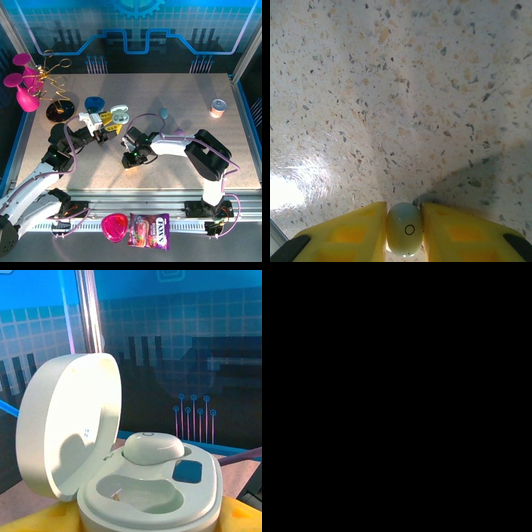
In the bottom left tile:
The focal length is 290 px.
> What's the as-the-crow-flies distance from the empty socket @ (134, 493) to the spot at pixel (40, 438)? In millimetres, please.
Looks like 32 mm.
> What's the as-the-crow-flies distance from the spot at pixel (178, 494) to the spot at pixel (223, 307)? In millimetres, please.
Looks like 704 mm.
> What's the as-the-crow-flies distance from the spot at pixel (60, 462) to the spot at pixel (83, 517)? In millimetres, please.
Looks like 21 mm.
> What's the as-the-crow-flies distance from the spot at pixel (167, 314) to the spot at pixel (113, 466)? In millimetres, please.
Looks like 738 mm.
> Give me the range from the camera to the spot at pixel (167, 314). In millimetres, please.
The depth is 780 mm.
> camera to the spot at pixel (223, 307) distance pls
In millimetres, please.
About 700 mm from the camera.
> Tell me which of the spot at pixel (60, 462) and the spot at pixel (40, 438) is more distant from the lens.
The spot at pixel (60, 462), it's more distant.
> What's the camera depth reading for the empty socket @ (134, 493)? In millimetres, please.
I'd estimate 81 mm.
